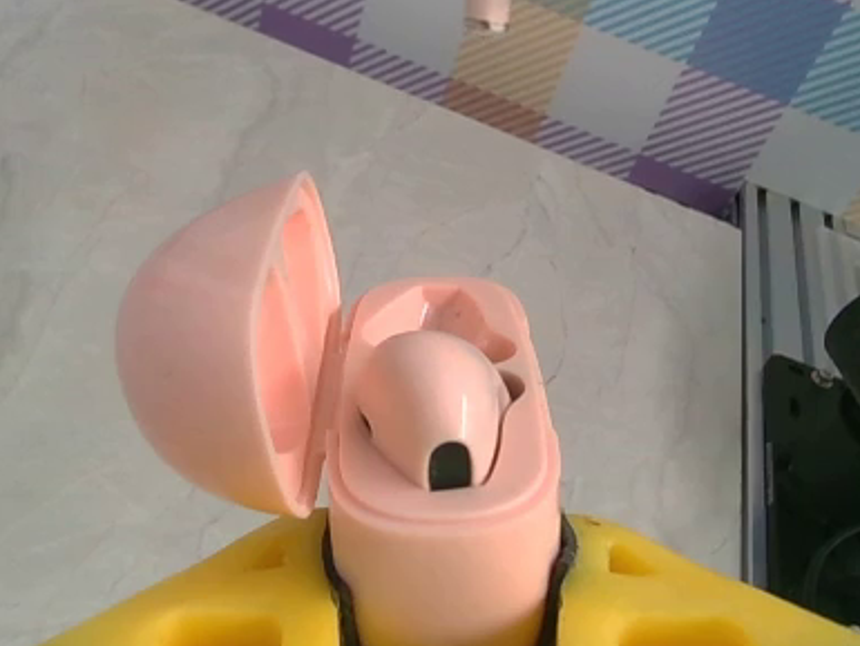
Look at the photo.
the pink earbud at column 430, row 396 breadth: 1.2 cm
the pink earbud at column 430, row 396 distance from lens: 6.9 cm
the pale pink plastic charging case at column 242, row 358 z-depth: 7.5 cm
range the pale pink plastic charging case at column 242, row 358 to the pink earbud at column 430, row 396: 1.7 cm
